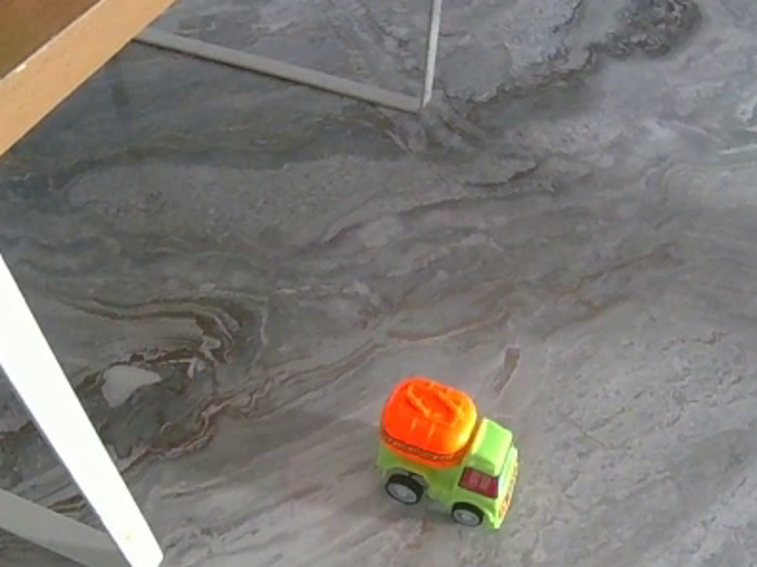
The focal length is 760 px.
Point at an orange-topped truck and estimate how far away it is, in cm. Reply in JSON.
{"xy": [451, 456], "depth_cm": 23.9}
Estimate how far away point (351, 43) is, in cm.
43.8
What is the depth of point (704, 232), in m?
0.349
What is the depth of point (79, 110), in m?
0.395
